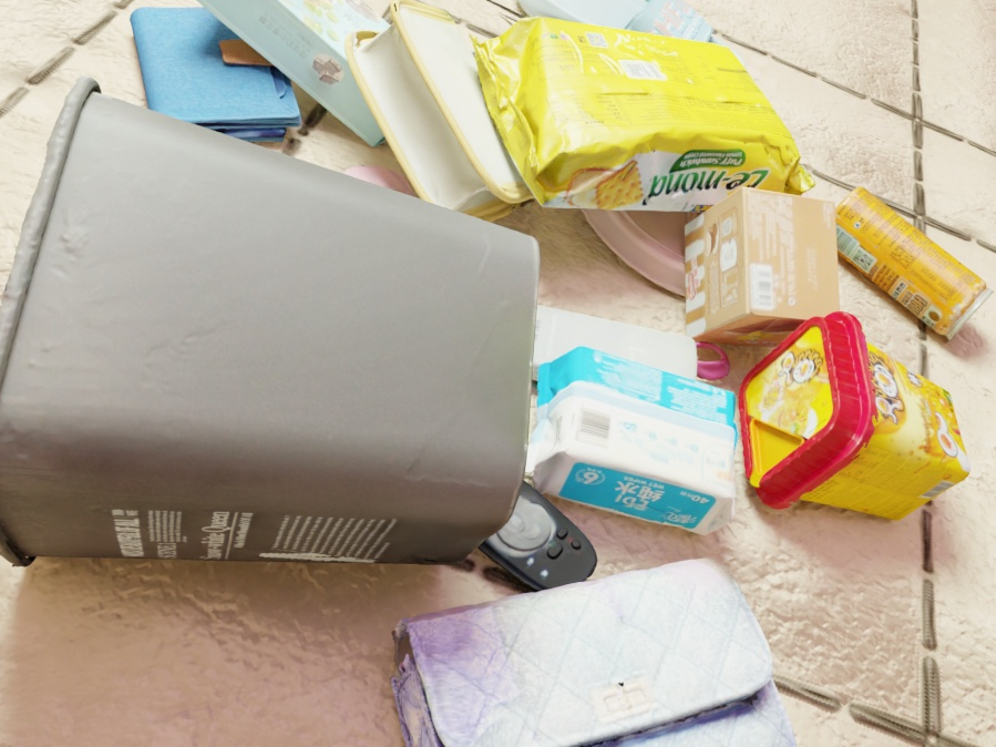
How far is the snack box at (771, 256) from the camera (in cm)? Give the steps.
Edge pixels: (761, 189), (761, 345)
Real size: about 11.4 cm
Size in the image = 345 - 189 = 156 px
Focal length: about 1020 px
Depth = focal length * real size / size in the image = 1020 * 11.4 / 156 = 74.5 cm
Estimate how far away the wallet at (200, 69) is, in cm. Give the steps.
Edge pixels: (134, 44), (295, 95)
Real size: about 12.7 cm
Size in the image = sqrt((295 - 134)^2 + (95 - 44)^2) = 169 px
Depth = focal length * real size / size in the image = 1020 * 12.7 / 169 = 76.7 cm
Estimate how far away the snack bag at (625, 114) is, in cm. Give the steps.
Edge pixels: (492, 123), (784, 123)
Real size: about 22.0 cm
Size in the image = 784 - 492 = 292 px
Depth = focal length * real size / size in the image = 1020 * 22.0 / 292 = 76.8 cm
